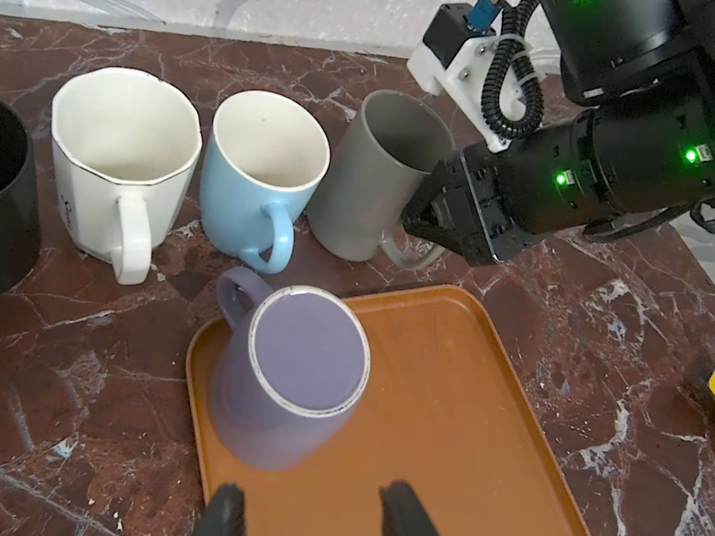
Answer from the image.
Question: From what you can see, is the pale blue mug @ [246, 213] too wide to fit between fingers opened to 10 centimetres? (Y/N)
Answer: N

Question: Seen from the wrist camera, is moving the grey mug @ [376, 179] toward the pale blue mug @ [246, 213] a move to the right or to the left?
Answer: left

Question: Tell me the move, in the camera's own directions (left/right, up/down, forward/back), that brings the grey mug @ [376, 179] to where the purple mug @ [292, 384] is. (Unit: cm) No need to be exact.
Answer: left: 6 centimetres, down: 11 centimetres and back: 9 centimetres

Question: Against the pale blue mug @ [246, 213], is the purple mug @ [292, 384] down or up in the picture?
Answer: down

